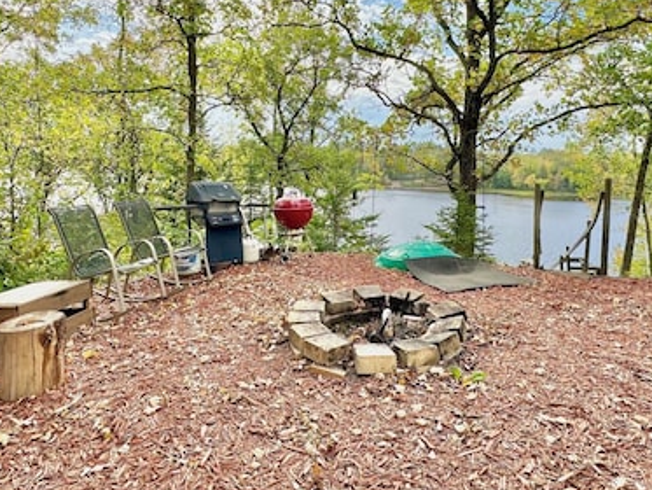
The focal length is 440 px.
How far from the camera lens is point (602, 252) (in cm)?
765

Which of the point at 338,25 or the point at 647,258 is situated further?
the point at 647,258

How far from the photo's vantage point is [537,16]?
265 inches

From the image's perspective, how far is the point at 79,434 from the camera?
81.9 inches

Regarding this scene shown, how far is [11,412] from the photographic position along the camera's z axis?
7.33ft

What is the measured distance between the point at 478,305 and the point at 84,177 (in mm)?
8849

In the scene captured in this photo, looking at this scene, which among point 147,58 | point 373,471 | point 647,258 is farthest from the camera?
point 647,258

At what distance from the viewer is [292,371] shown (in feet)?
8.67

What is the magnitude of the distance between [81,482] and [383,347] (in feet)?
5.32

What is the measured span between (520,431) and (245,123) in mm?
11319

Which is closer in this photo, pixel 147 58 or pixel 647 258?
pixel 147 58

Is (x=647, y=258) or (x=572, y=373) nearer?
(x=572, y=373)

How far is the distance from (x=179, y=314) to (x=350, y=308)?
146 centimetres

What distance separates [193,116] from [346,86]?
11.2 feet

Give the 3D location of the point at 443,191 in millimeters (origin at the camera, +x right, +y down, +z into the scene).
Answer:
(2085, -1013, 7932)

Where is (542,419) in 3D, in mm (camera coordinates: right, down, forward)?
(1012, 799, 2205)

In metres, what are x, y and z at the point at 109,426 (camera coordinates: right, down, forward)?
(-1.04, 0.84, 2.14)

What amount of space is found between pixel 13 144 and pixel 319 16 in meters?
6.15

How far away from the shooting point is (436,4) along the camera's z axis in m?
6.88

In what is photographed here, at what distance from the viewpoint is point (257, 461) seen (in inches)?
75.6

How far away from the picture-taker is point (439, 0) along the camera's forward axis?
6.80m

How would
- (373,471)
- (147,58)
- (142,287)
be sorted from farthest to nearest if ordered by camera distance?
(147,58), (142,287), (373,471)

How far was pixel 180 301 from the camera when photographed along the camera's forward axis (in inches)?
159
